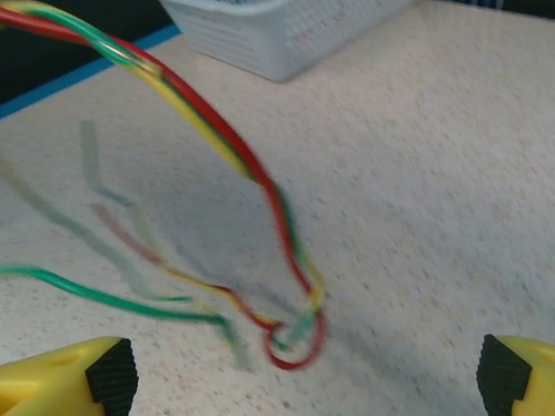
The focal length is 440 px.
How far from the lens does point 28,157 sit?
1.647ft

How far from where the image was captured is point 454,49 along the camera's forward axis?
19.09 inches

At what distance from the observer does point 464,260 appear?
0.286m

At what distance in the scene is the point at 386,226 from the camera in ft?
1.055

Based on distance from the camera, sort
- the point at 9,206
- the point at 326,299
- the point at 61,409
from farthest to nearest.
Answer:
the point at 9,206
the point at 326,299
the point at 61,409

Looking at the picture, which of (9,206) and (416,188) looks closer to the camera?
(416,188)

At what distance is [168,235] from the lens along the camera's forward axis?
1.193ft

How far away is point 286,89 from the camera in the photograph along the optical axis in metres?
0.496

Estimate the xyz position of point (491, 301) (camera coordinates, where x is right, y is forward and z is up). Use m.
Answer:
(0.131, 0.261, -0.058)

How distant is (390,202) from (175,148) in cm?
23.4

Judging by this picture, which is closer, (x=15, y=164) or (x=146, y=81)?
(x=15, y=164)

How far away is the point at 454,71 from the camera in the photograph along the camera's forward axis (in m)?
0.452

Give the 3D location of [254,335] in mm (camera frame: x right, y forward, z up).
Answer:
(-15, 281, -81)

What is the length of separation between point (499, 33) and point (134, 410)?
527mm

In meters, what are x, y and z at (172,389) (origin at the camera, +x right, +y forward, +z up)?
(-0.063, 0.267, -0.109)

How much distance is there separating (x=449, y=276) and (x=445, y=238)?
0.032 meters

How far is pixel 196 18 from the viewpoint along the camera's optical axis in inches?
20.07

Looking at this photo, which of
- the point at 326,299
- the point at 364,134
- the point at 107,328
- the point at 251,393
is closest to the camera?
the point at 251,393

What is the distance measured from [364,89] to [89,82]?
0.395 m

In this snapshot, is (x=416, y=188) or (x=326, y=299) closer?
(x=326, y=299)

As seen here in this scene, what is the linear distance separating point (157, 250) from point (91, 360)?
0.280 m

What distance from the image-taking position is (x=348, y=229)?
32.7cm

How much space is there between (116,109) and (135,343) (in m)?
0.343
